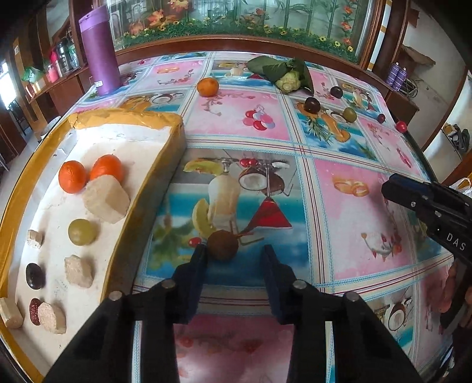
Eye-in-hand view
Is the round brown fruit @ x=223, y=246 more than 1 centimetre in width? Yes
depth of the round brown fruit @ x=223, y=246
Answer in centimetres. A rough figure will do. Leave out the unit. 11
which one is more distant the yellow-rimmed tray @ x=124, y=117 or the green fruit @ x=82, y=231 yellow-rimmed tray
